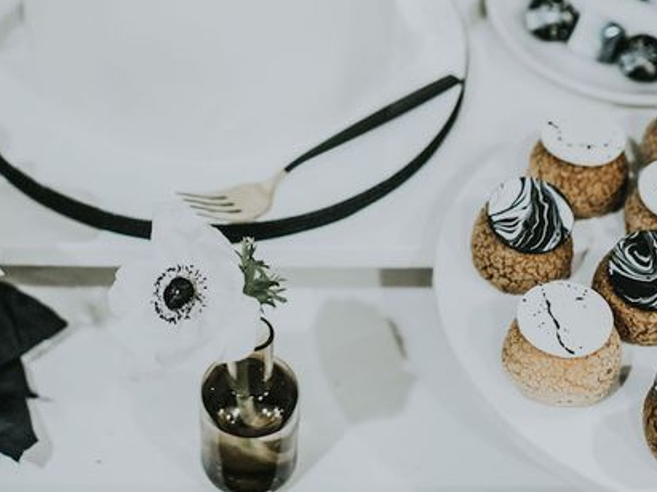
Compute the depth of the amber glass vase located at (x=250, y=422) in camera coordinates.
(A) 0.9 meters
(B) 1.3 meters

(B)

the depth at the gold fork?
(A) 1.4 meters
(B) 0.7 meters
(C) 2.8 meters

(A)

